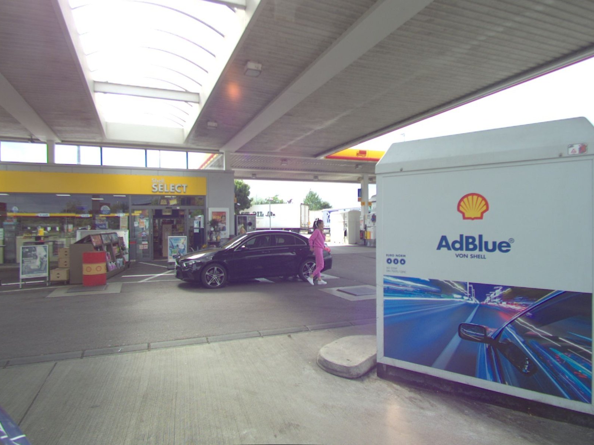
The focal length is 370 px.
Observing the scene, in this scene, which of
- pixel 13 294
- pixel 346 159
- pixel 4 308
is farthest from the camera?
pixel 346 159

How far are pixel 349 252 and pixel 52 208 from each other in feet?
62.5

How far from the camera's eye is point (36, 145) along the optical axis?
568 inches

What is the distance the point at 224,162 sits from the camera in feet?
68.6

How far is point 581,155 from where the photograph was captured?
280cm

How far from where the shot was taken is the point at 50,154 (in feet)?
47.3

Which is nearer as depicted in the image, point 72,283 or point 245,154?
point 72,283

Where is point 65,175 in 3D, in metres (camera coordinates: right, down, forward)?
(-9.29, -1.84, 14.49)

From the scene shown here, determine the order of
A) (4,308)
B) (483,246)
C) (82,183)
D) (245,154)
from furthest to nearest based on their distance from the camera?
(245,154) → (82,183) → (4,308) → (483,246)

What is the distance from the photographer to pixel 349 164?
22390 millimetres

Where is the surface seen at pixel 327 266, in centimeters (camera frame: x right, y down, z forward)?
(89, 123, 1067)

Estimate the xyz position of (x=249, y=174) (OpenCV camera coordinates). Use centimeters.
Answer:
(-330, -325, 2554)

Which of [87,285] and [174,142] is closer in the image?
[87,285]

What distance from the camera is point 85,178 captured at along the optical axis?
14773 millimetres

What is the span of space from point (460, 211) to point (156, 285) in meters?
8.81

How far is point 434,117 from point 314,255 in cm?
675

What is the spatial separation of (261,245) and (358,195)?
1628cm

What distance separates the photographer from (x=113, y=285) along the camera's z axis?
9.85 metres

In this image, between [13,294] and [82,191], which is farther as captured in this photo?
[82,191]

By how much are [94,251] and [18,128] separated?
20.5ft

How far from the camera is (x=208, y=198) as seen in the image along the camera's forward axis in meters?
16.8

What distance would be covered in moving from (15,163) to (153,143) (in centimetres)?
515

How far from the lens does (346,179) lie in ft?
97.5
